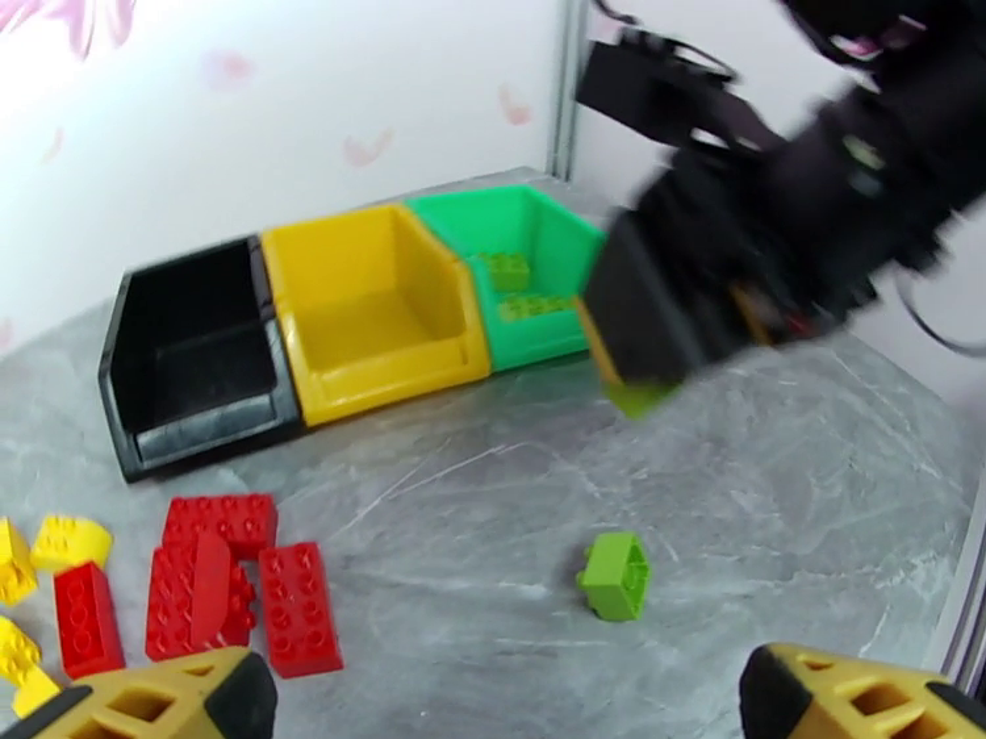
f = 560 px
Considering only the image, should the black bin at (197, 350) be slid left or right to align with the gripper?
Right
Given that the black bin at (197, 350) won't move, must the yellow bin at (375, 310) go left or right to reach it?
Left
